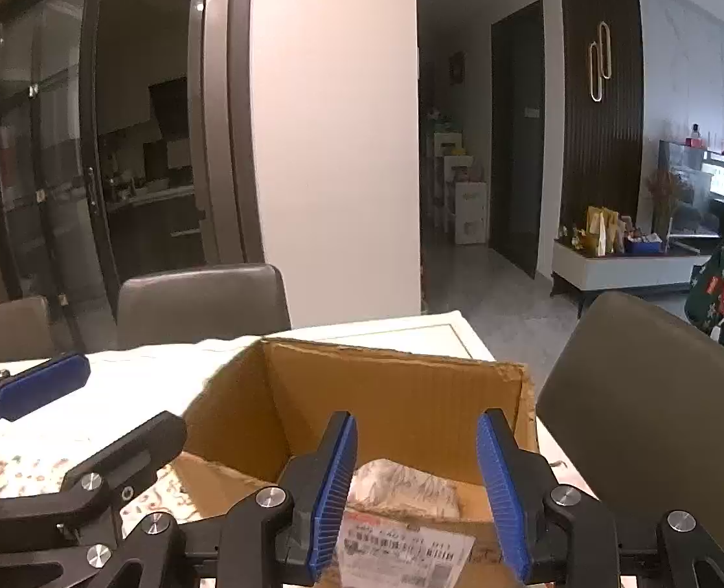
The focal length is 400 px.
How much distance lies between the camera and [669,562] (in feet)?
0.15

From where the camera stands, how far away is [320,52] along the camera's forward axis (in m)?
1.20

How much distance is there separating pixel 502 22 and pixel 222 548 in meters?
3.53

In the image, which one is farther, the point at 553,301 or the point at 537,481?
the point at 553,301

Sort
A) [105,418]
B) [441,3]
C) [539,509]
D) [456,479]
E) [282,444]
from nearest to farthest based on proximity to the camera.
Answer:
[539,509]
[456,479]
[282,444]
[105,418]
[441,3]

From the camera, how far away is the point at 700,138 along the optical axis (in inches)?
79.13

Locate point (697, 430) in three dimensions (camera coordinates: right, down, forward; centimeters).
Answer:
(32.5, 13.2, 27.3)

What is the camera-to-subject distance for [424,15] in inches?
125.88

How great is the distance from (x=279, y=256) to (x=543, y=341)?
1.43 metres

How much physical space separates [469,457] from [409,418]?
65 millimetres

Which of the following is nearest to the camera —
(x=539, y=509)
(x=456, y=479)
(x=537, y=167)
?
(x=539, y=509)

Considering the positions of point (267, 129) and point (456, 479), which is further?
point (267, 129)

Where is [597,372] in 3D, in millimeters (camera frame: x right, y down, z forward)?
(295, 98, 435)

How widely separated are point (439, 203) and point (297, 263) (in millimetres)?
2518

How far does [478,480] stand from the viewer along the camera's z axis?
0.33 m

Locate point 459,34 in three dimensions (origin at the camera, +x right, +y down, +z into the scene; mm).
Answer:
(877, -2625, 3317)

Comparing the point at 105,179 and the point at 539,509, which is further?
the point at 105,179

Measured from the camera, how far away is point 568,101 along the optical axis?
199.5 cm

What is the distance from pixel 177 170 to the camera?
3374mm

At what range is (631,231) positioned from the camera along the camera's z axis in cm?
211.9

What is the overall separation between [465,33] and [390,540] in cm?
416.8

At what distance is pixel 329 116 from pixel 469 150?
2705 millimetres

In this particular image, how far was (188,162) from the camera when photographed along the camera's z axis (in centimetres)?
335.8
